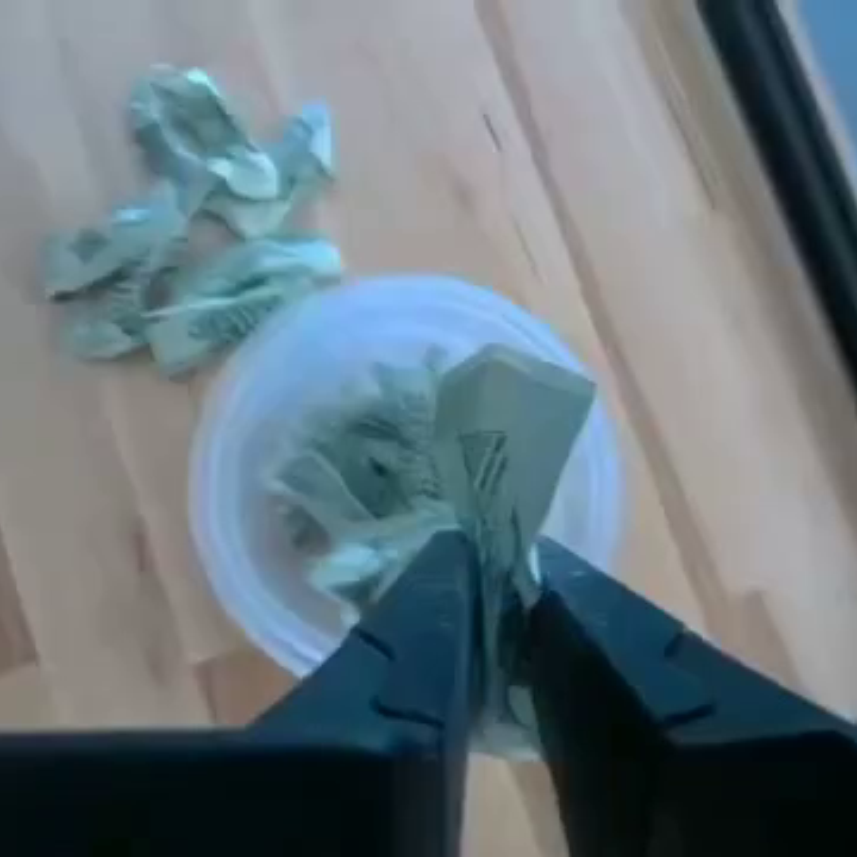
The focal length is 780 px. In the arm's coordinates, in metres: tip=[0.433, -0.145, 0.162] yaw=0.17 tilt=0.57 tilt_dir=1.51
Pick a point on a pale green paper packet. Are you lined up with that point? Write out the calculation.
Pale green paper packet: at (503, 434)
Spot straight below the gripper: (393, 574)
Offset right in the image ≈ -0.002 m
Offset up in the image ≈ 0.017 m
Image right, in the arm's axes = (cos(yaw), sin(yaw)) = (cos(0.17), sin(0.17)) = (0.986, 0.169)
Image up, in the arm's axes = (-sin(yaw), cos(yaw)) = (-0.169, 0.986)
Move = offset right × image right + offset up × image up = -0.002 × (0.986, 0.169) + 0.017 × (-0.169, 0.986) = (-0.005, 0.016) m
Target = tip + move = (0.433, -0.145) + (-0.005, 0.016) = (0.428, -0.129) m
Length of the move = √((-0.005)² + 0.016²) = 0.017 m
Lined up (within 0.02 m)? 0.017 < 0.02, so yes
